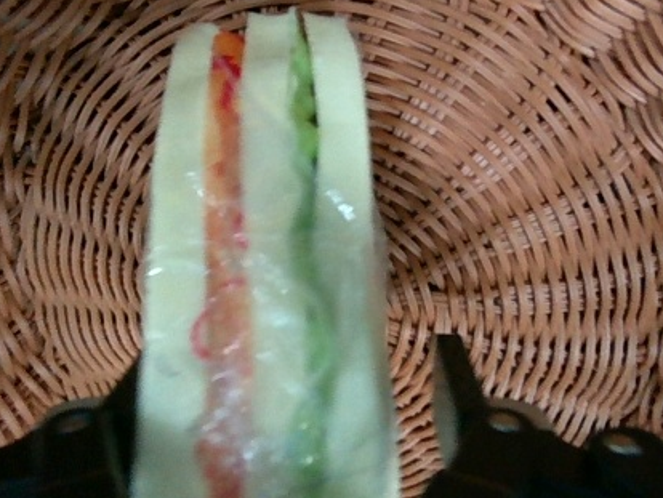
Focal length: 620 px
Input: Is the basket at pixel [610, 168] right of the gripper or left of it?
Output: right
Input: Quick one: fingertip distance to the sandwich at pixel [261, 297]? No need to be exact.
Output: 4 centimeters
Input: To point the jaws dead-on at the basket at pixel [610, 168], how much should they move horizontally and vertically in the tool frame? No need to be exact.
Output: right by 8 centimeters, up by 5 centimeters
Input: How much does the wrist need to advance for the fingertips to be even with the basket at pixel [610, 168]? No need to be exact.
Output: 2 centimeters
